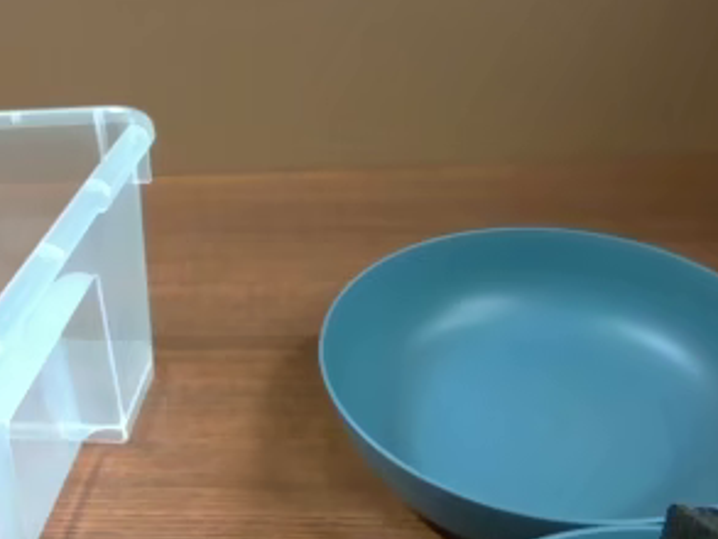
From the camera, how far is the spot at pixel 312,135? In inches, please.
Roughly 24.0 inches
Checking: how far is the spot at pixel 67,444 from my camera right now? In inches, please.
Roughly 13.2 inches
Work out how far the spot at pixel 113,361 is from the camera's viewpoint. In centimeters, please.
Roughly 34.1 centimeters
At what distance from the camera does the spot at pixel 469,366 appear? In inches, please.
Roughly 16.0 inches
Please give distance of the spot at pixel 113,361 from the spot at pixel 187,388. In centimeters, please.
Roughly 6.6 centimeters
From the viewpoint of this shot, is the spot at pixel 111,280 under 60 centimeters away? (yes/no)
Yes
